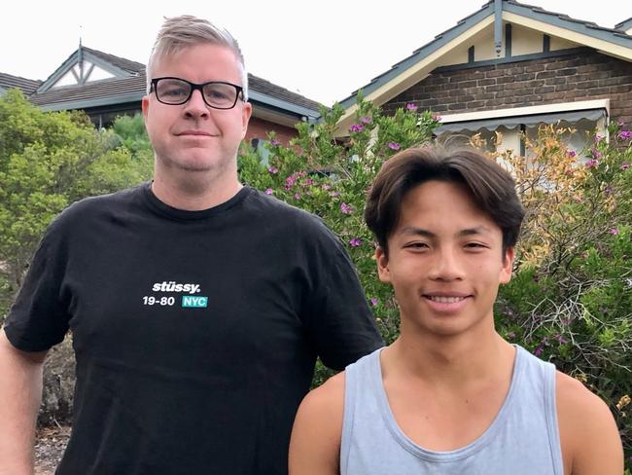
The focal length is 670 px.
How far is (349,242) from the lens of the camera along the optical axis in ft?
13.8

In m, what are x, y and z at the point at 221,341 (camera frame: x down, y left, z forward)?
(0.30, 0.27, 1.91)

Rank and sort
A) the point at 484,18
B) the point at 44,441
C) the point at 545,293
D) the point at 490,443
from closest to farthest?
1. the point at 490,443
2. the point at 545,293
3. the point at 44,441
4. the point at 484,18

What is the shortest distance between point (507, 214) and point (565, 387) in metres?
0.42

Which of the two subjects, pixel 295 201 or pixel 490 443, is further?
pixel 295 201

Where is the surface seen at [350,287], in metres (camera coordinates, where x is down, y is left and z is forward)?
(0.15, -0.11, 2.07)

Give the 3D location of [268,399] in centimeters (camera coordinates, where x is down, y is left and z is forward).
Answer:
(46, 13, 191)

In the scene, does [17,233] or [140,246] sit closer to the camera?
[140,246]

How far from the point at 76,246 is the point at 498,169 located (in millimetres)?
1321

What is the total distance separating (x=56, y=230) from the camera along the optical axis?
219 centimetres

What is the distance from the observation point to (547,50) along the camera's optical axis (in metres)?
10.4

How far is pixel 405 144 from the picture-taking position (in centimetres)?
467

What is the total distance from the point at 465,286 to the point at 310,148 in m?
3.64

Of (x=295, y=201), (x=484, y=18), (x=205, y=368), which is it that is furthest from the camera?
(x=484, y=18)

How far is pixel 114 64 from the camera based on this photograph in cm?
1958

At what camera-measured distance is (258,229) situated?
2.05 m

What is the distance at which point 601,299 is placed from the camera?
3.36 meters

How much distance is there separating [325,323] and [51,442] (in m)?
5.17

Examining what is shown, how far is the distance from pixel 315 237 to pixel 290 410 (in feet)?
1.70

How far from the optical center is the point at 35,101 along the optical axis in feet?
63.1

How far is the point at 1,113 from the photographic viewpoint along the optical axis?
752cm

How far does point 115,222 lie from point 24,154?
5530mm

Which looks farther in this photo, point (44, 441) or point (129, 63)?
point (129, 63)
